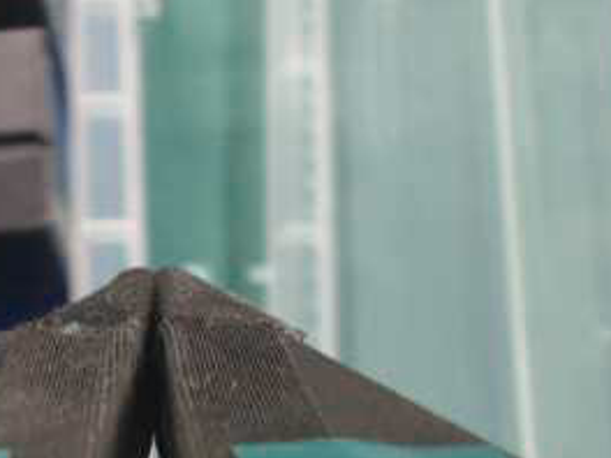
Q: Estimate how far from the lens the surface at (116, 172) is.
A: 30.3 cm
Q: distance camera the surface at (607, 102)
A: 49.0 cm
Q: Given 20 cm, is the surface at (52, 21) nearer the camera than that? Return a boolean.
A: false
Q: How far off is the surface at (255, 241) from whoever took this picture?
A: 46.9 cm
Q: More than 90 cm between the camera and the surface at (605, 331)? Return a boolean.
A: false
